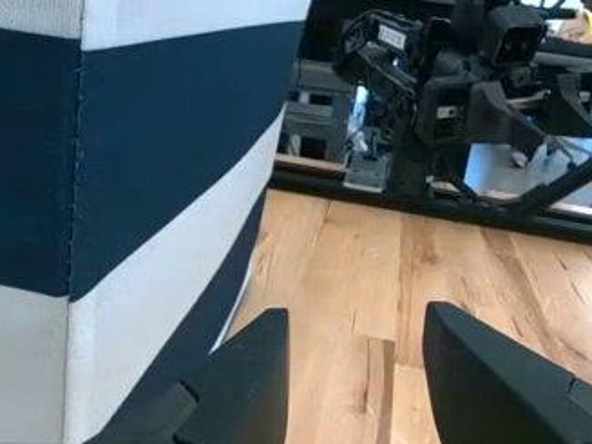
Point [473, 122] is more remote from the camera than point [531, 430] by 49.6 cm.
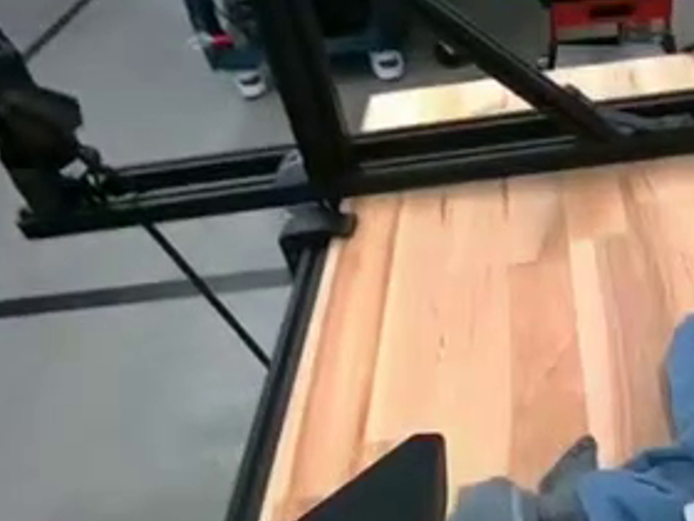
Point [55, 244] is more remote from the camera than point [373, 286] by 175.9 cm.
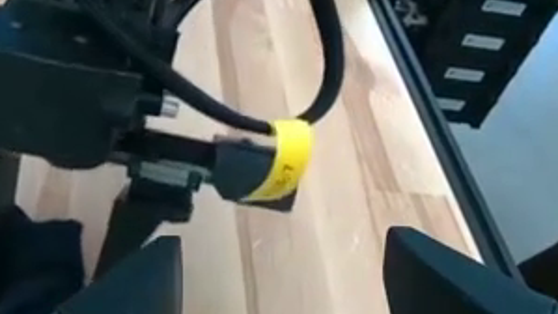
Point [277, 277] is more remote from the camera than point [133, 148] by 8.8 cm.
